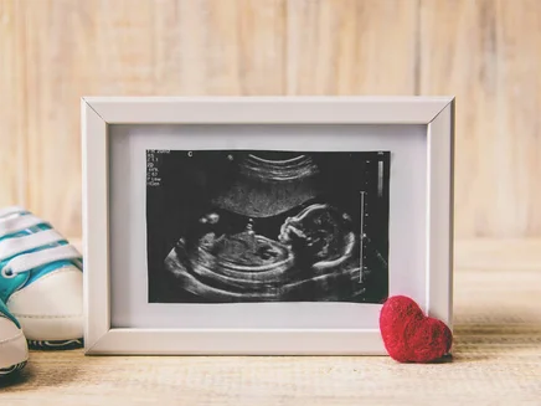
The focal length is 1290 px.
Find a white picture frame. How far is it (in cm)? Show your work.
Location: (259, 116)
Endpoints: (84, 242), (449, 186)
Span in pixels = √((449 − 84)² + (242 − 186)²) = 369 px
Physical span ≈ 16.2 cm
Distance = focal length × physical span ÷ span in pixels = 1290 × 16.2 ÷ 369 = 56.6 cm
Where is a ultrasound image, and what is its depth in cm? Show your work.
Location: (267, 225)
Endpoints: (148, 225), (386, 227)
Span in pixels = √((386 − 148)² + (227 − 225)²) = 238 px
Physical span ≈ 10.5 cm
Distance = focal length × physical span ÷ span in pixels = 1290 × 10.5 ÷ 238 = 56.9 cm
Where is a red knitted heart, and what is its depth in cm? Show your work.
Location: (412, 332)
Endpoints: (381, 308), (444, 354)
Span in pixels = √((444 − 381)² + (354 − 308)²) = 78 px
Physical span ≈ 3.4 cm
Distance = focal length × physical span ÷ span in pixels = 1290 × 3.4 ÷ 78 = 56.2 cm
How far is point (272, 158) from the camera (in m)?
0.57
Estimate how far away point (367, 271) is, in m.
0.57
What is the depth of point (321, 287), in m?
0.57
